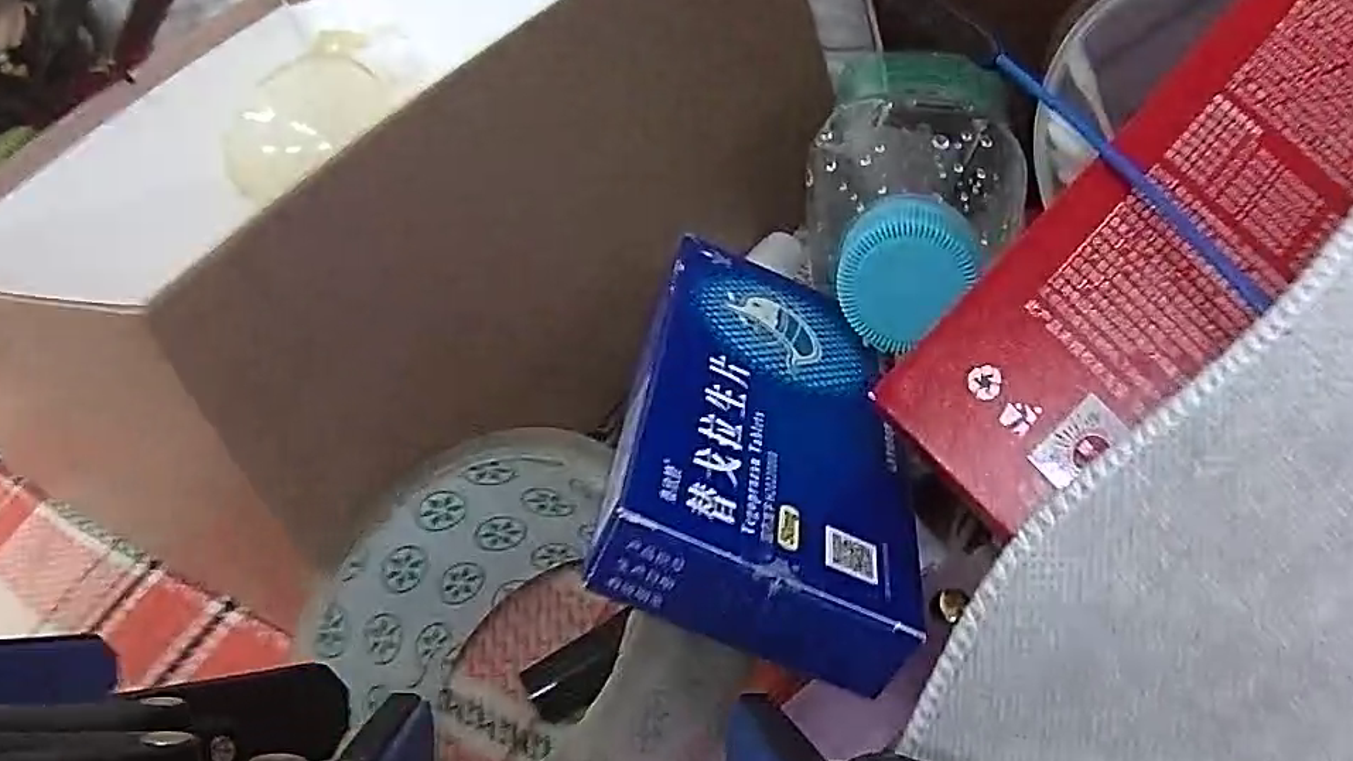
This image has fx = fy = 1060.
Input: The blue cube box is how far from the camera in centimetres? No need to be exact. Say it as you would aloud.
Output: Seventeen centimetres.
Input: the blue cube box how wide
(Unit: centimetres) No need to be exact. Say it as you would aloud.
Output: Six centimetres.
